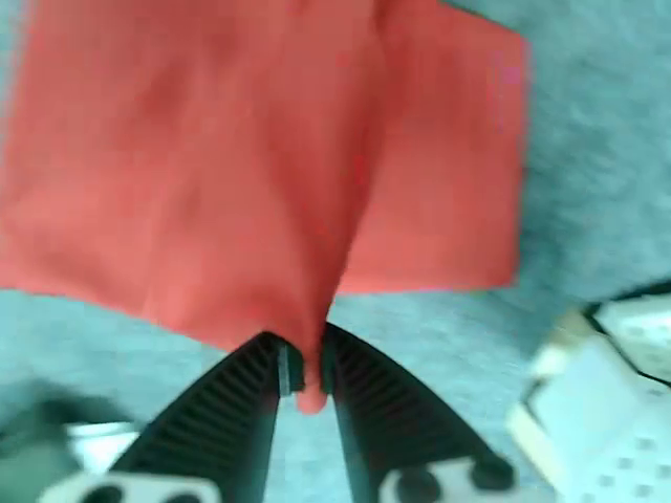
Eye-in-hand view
> So how far away from us is the red shirt at [253, 179] in this picture? Answer in inches. Number only.
6.8
> How far away does the point at [578, 474] sit from the point where this was shot? Answer in inches. Number only.
7.2
> Estimate how far from the lens the point at [612, 123] is. Answer in inches. Number only.
7.4
> Taking depth into account, what's the distance between the point at [360, 52] and the red shirt at [253, 179]? Answer in inches. Number only.
2.3
> Now find how far the point at [578, 474] is from the point at [401, 212]. Answer in inches. Number only.
4.8
> Which one's further back, the point at [12, 73] or the point at [360, 52]?
point at [12, 73]
> Taking depth into account, what's the distance between the point at [612, 123] and the point at [12, 73]? Answer in inches. Number only.
9.8
